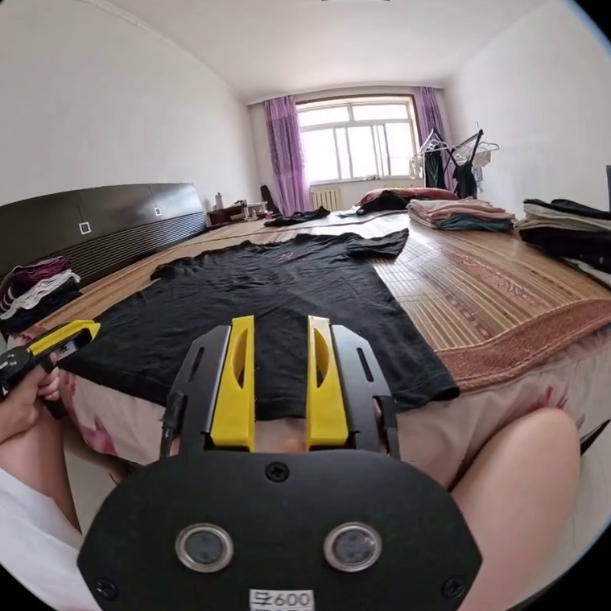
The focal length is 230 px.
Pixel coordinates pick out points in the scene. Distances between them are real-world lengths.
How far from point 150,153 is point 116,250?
3.913 ft

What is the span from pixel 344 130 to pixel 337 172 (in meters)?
1.037

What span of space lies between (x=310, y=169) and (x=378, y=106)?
2.280m

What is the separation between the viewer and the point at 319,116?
401.3cm

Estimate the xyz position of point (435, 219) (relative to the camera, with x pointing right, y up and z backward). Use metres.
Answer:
(0.545, 0.340, -0.815)

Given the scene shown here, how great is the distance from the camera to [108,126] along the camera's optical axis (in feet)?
3.505

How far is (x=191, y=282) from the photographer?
67.3 cm

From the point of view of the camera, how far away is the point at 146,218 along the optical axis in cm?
163.5

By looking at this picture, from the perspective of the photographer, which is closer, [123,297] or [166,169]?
[123,297]

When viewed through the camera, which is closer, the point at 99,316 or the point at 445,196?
the point at 99,316

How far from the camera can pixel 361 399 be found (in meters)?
0.075

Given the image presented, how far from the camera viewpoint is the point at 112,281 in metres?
0.868

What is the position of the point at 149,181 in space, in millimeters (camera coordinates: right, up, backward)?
(-1531, 1228, -1691)

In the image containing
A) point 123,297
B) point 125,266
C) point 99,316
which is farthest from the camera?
point 125,266

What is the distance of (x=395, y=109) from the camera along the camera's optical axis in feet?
12.407

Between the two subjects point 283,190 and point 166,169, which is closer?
point 166,169

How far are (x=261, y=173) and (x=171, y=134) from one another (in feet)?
9.425

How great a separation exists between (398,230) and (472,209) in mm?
349

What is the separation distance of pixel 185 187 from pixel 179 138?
0.685 meters

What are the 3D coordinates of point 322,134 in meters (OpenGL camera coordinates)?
(0.483, 3.780, -4.182)

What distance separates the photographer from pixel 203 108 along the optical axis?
93.93 inches

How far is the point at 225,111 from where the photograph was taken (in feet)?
9.860

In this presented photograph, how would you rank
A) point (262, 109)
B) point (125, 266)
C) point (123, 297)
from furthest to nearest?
point (262, 109) > point (125, 266) > point (123, 297)
